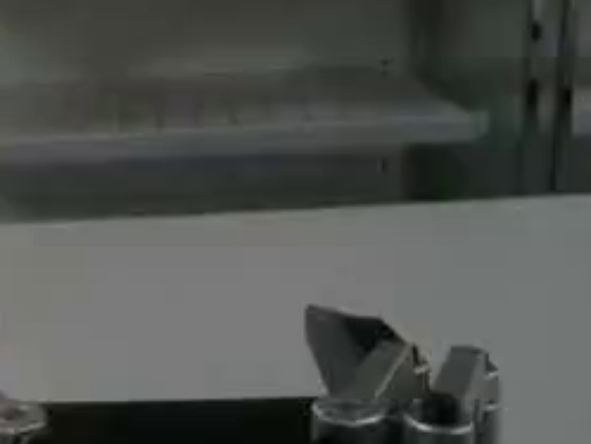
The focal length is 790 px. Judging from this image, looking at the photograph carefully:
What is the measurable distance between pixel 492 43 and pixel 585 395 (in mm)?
929

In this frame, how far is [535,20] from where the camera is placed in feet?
3.52

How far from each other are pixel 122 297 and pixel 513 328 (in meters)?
0.23

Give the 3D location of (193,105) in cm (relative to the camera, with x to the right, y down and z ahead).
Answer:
(-17.3, -19.5, 130.8)

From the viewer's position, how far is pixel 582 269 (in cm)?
55.4

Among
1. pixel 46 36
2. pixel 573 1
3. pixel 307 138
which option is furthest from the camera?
pixel 46 36

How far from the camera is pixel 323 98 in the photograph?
133.4cm

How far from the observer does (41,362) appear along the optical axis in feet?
1.39

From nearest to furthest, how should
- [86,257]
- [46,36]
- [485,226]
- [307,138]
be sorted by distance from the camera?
1. [86,257]
2. [485,226]
3. [307,138]
4. [46,36]

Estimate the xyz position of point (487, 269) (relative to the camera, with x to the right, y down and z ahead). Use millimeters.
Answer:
(122, 30, 556)

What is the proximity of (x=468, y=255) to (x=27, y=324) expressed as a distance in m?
0.30

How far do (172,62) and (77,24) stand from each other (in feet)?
0.65

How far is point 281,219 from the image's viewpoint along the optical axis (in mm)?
642

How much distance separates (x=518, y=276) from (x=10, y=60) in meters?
1.19

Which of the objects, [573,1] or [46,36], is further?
[46,36]

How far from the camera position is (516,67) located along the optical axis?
3.787 ft

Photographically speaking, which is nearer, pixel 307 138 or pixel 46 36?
pixel 307 138

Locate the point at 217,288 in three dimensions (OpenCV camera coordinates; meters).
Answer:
(-0.053, 0.043, 0.518)

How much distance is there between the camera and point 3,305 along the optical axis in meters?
0.49

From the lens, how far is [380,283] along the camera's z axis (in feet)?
1.73

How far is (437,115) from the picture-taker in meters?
1.24

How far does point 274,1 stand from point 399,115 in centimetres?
39.7

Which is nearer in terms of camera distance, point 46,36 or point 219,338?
point 219,338
